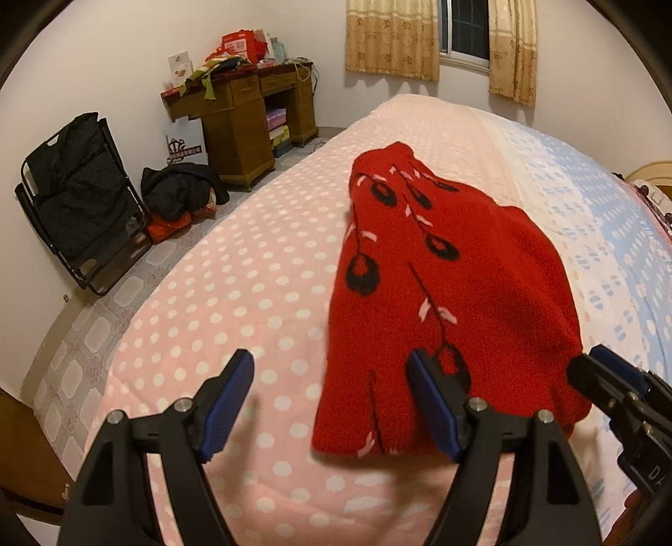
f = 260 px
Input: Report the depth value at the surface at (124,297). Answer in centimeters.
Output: ~101.8 centimeters.
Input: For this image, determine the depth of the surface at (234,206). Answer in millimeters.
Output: ~1395 millimeters.
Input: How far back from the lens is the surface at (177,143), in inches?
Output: ~50.8 inches.
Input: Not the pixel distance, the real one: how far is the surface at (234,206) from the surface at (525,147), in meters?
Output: ~1.437 meters.
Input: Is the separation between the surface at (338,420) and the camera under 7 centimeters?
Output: No.
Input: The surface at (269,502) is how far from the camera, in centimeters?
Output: ~9.9 centimeters.
